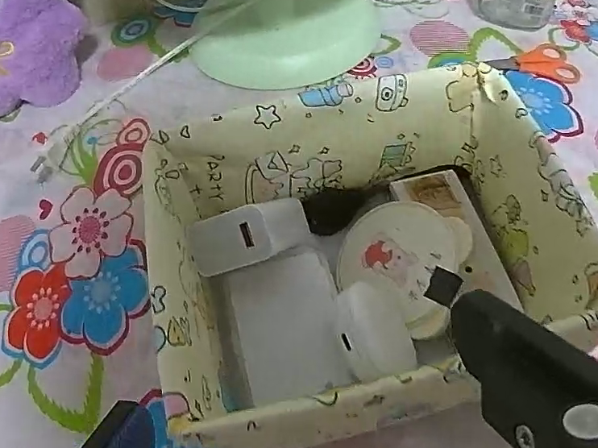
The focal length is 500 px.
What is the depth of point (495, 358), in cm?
8.4
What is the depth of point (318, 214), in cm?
29.9
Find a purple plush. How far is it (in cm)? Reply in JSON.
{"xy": [14, 29], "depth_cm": 30.3}
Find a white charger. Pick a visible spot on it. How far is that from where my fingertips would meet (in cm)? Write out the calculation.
Where the fingertips would meet: at (347, 395), depth ≈ 13.1 cm
White charger: at (242, 237), depth ≈ 23.9 cm
Ahead = object depth - fingertip depth = 23.9 - 13.1 = 10.8 cm
Right of the fingertips ≈ -5.1 cm
Down from the fingertips ≈ -4.9 cm
Total distance = √(ahead² + right² + down²) = √(10.8² + (-5.1)² + (-4.9)²) = 12.9 cm
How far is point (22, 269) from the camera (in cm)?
30.3
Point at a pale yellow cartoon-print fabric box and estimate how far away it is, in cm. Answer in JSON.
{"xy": [381, 131], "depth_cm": 26.9}
